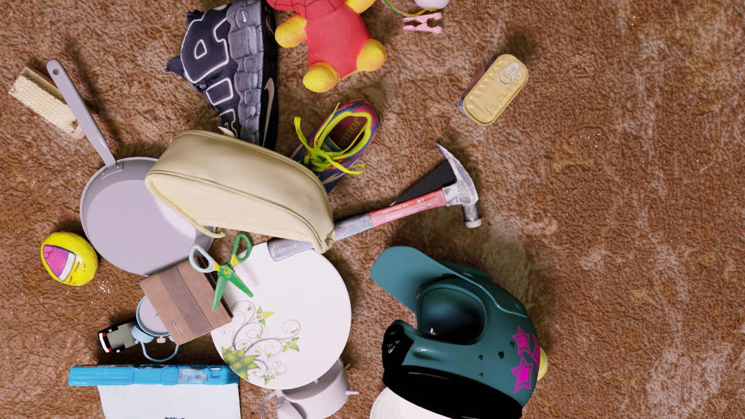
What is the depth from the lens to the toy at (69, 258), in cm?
83.4
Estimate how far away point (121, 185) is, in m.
0.757
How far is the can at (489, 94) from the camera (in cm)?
75.8
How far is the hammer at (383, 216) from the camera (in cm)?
81.0
